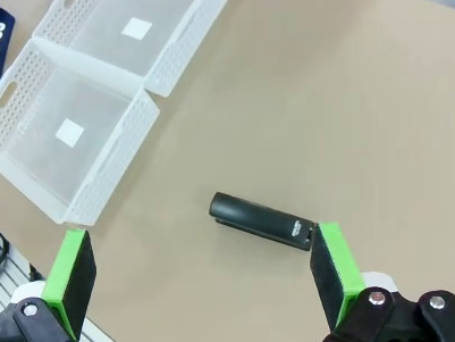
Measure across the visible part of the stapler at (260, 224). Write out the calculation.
True size ≈ 3.3 cm
Endpoints: (257, 236), (266, 206)
Size in the image = √((266 - 257)² + (236 - 206)²) = 31 px
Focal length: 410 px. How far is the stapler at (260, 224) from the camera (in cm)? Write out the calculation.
Depth = focal length × true size / size in the image = 410 × 3.3 / 31 = 43.6 cm
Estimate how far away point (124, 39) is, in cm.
68.5
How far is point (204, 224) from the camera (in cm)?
49.6
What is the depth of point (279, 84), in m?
0.534
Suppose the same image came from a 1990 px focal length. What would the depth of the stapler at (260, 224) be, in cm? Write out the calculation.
Depth = focal length × true size / size in the image = 1990 × 3.3 / 31 = 211.8 cm
